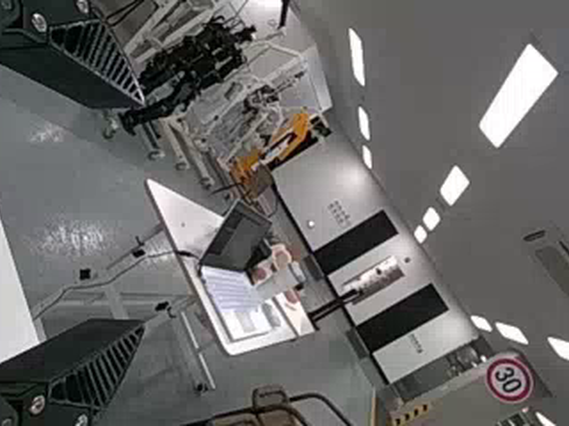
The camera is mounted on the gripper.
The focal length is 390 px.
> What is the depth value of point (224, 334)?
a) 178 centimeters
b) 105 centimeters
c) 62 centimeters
b)
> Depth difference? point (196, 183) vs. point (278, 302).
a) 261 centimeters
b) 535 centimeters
a)
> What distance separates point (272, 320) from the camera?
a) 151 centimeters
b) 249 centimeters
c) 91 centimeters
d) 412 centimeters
a)
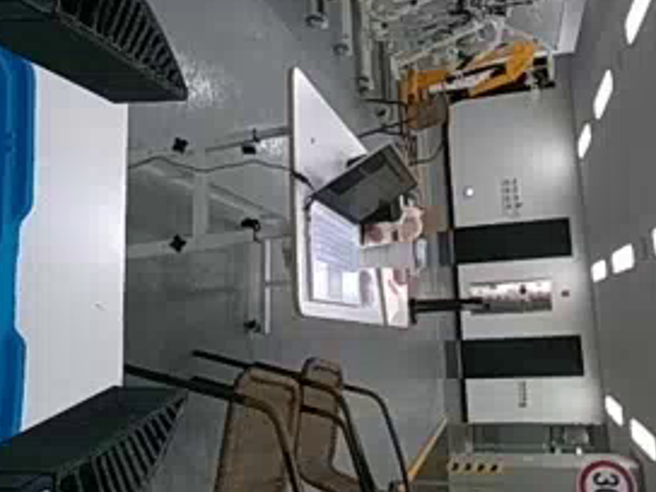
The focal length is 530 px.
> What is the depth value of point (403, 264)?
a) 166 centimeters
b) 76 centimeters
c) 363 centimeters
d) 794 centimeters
a)
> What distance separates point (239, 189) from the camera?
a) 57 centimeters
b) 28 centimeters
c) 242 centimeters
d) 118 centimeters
c)
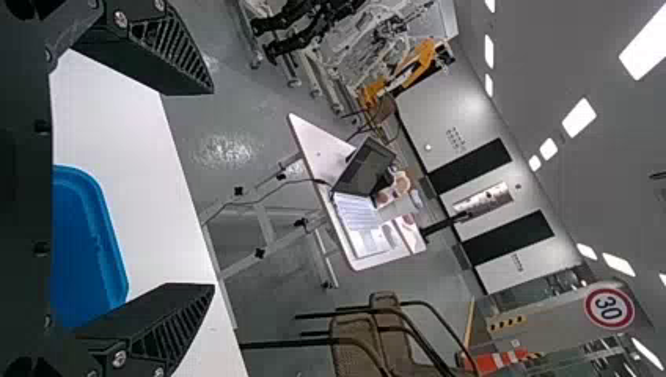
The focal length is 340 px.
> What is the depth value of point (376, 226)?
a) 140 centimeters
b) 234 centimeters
a)
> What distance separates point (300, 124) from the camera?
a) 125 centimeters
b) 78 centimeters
a)
